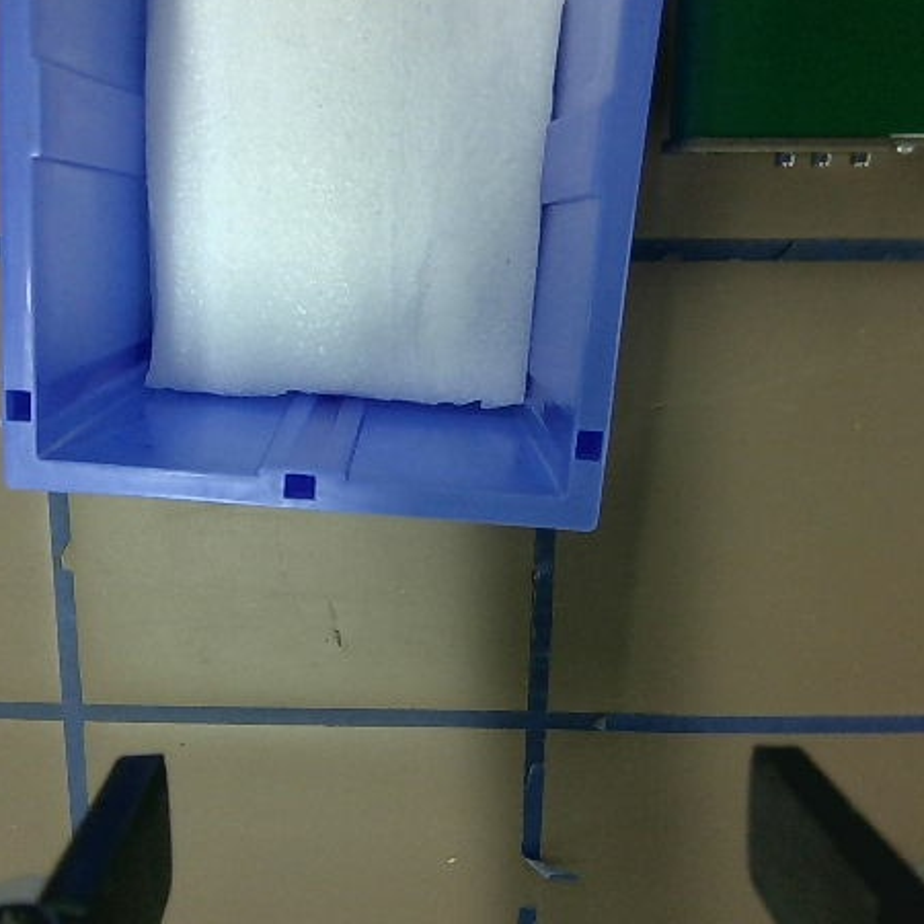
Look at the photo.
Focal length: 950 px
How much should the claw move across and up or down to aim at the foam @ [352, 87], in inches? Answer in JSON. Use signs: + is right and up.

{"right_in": -1.0, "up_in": 6.7}

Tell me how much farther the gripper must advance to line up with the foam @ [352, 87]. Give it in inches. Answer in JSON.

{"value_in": 9.5}

